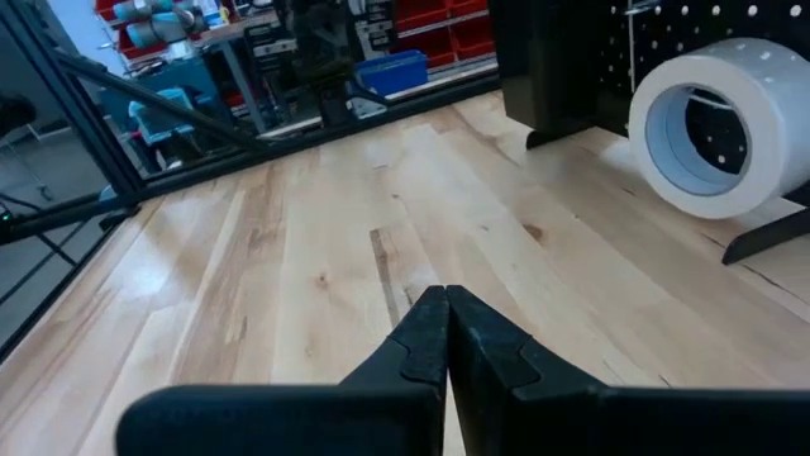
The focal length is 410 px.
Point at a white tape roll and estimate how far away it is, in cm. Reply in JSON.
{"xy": [747, 69], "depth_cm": 23.3}
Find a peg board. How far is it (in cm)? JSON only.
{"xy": [685, 24], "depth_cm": 29.3}
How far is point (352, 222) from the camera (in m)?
0.441
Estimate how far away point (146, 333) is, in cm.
36.1
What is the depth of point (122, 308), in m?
0.409
